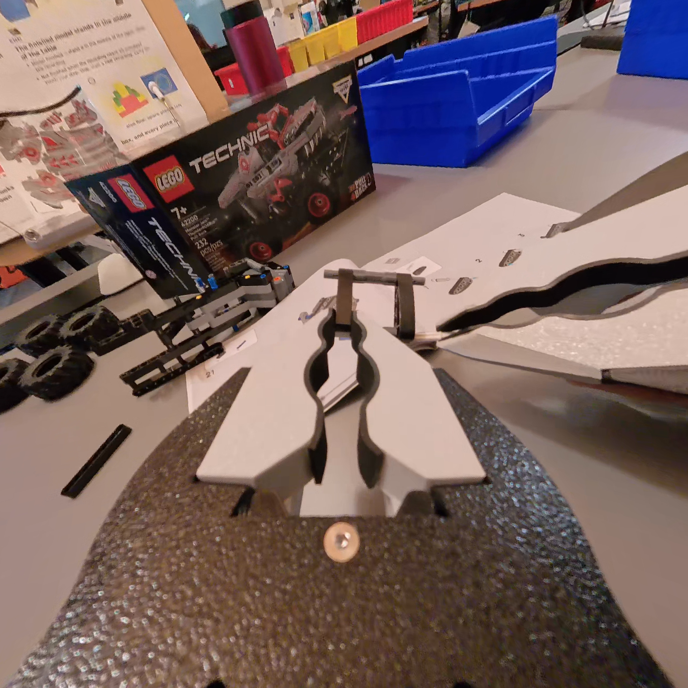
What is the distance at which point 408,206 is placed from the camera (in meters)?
0.363

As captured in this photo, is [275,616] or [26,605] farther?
[26,605]

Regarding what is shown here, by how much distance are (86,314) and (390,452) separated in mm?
420

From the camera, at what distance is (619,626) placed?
1.74 inches

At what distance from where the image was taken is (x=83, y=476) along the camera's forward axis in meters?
0.210

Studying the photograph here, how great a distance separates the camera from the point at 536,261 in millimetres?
121

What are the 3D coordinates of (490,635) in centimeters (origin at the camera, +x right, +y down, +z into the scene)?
(2.0, 4.1, 4.0)

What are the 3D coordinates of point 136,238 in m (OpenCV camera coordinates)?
(-0.218, -0.111, 0.303)

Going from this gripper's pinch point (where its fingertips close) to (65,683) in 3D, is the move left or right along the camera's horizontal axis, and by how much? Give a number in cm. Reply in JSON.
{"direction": "left", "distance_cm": 3.6}

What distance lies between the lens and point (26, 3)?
0.290 m

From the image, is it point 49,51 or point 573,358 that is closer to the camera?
point 573,358

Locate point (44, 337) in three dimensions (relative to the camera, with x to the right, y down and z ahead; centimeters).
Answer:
(-34.7, -0.8, 33.4)

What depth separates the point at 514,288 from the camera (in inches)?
4.85

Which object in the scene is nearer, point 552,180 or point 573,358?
point 573,358

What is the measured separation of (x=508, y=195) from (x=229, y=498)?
0.382 meters

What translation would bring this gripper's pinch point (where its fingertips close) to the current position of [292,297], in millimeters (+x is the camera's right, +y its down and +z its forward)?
(-48, -30, 120)

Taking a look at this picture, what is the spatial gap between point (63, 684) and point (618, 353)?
0.147m

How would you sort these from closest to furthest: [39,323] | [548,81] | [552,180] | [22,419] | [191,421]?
[191,421] < [22,419] < [552,180] < [39,323] < [548,81]

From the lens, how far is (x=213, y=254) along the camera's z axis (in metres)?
0.318

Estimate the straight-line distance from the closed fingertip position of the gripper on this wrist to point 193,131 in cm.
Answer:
24.7

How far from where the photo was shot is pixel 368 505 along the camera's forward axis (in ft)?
0.514

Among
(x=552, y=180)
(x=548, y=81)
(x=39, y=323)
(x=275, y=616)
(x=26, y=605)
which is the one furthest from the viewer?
(x=548, y=81)

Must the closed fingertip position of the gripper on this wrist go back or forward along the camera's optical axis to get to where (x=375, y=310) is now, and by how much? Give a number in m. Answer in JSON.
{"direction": "forward", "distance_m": 0.073}

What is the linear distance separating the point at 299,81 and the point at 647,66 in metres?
0.548

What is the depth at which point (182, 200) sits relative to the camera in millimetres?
277

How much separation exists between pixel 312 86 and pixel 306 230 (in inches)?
5.67

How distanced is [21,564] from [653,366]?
0.346 m
